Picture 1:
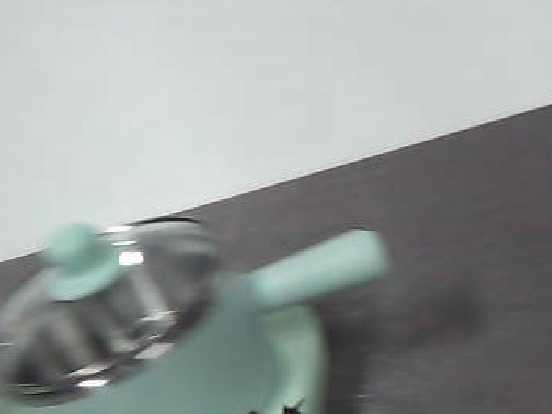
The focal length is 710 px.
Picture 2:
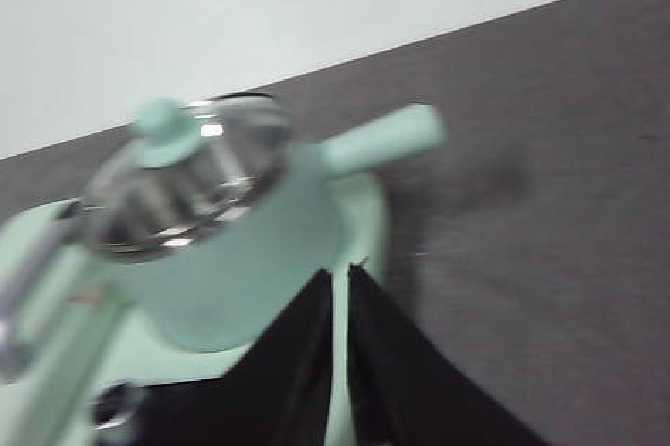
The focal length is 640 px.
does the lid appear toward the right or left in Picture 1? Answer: left
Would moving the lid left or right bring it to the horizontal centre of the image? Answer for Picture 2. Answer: right
